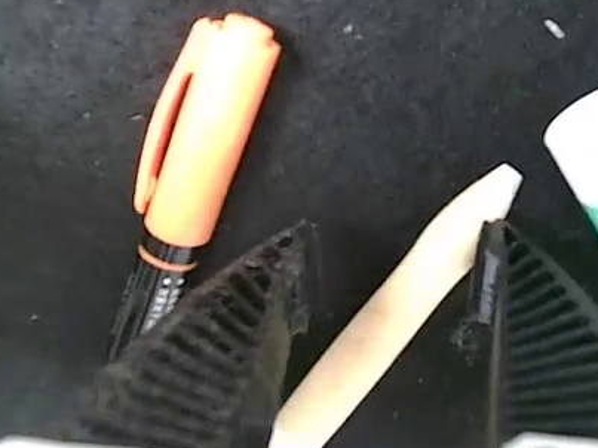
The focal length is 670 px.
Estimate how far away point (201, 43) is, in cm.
11.0
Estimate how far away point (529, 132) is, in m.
0.119
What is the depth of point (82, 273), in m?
0.131
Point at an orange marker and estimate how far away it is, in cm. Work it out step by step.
Pixel: (209, 100)
Edges: (138, 172), (222, 203)
Apparent span = sqrt((222 - 138)^2 + (203 - 172)^2) = 90 px
True span: about 1.6 cm
Distance from the camera = focal length * true span / apparent span = 670 * 1.6 / 90 = 11.9 cm
